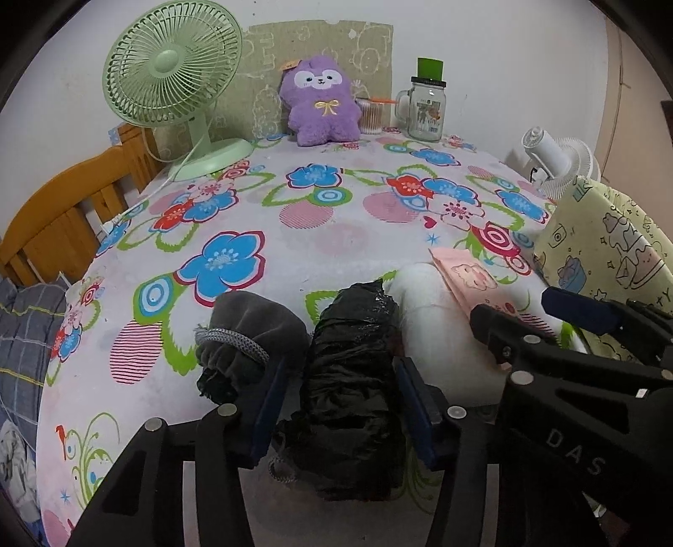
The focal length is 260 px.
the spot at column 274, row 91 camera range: 41.4 centimeters
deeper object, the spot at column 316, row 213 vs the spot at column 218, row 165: the spot at column 218, row 165
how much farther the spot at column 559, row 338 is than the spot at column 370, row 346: 2.9 centimeters
